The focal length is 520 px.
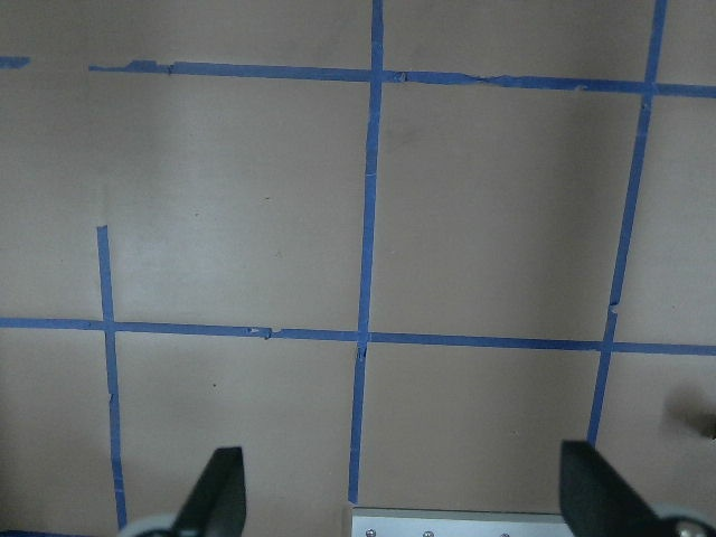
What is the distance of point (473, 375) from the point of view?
0.516 m

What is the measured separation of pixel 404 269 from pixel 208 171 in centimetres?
20.1

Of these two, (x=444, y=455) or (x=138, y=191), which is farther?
(x=444, y=455)

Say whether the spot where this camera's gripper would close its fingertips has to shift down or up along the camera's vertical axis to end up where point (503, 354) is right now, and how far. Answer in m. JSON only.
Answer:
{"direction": "down", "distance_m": 0.026}

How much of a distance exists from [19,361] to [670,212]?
642 millimetres

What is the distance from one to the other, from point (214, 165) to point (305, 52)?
0.128 metres

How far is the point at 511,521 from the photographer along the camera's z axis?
1.788ft

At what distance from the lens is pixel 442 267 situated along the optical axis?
491mm

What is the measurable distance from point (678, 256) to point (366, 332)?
303 mm

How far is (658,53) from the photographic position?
1.468 feet

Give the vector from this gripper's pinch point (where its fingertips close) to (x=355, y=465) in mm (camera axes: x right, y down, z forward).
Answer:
(-17, 147, 379)

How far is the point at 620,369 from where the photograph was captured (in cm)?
51.4

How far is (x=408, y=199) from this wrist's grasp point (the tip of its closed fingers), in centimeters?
34.1

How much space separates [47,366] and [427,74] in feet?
1.510

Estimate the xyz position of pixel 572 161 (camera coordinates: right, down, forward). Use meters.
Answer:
(0.191, -0.096, 0.469)

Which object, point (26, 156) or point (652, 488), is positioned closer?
point (26, 156)

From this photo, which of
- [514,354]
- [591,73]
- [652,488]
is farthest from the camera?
[652,488]

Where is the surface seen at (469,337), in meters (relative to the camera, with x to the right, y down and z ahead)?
(0.106, 0.067, 0.507)

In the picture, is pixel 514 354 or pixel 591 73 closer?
pixel 591 73

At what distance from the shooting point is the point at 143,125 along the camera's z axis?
1.522 feet

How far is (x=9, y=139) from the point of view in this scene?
0.467 m

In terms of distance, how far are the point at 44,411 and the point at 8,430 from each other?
0.153 feet

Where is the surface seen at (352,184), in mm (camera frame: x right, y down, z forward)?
(-7, -77, 474)

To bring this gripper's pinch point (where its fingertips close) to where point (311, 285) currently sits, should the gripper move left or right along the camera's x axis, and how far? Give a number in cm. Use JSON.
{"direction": "left", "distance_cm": 5.8}

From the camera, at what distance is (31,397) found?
0.524 meters

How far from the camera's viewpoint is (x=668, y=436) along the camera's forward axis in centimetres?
53.0

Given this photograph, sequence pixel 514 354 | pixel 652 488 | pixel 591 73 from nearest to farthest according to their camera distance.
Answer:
1. pixel 591 73
2. pixel 514 354
3. pixel 652 488
